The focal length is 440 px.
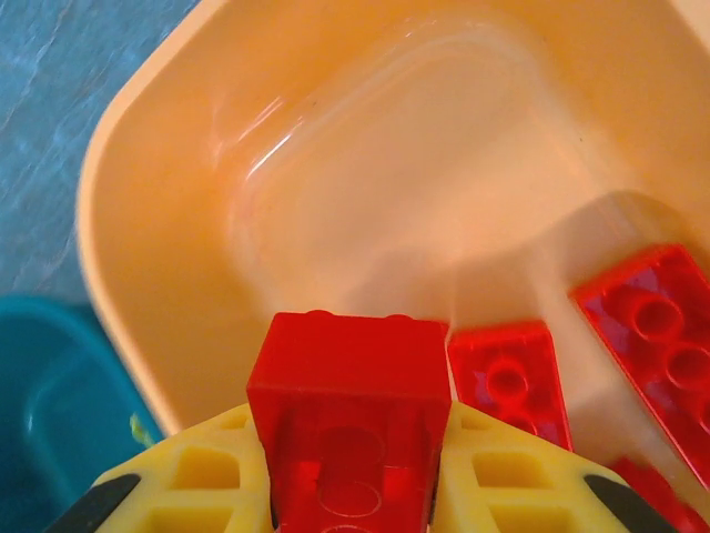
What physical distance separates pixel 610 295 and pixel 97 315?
0.161 m

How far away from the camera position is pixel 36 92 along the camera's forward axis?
0.216 metres

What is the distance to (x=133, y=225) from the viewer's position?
0.139m

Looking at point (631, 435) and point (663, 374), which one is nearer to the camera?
point (663, 374)

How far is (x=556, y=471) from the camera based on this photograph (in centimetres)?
6.3

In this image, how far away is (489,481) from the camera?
7.0 centimetres

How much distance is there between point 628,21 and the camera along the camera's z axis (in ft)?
0.315

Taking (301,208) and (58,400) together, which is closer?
(301,208)

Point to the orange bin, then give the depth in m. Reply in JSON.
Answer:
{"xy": [155, 167], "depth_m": 0.137}

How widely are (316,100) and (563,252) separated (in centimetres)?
10.3

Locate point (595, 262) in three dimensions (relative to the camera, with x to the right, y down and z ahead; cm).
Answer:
(7.9, 0.0, 14.5)

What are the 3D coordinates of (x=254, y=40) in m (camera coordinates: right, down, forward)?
(-0.030, -0.064, 0.123)

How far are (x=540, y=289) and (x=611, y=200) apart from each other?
0.037 metres

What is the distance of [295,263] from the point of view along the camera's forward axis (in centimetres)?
17.7

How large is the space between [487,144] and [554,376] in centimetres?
8.0

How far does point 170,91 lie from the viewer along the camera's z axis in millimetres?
123

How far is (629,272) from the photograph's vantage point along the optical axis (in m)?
0.127

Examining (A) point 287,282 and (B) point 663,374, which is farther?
(A) point 287,282
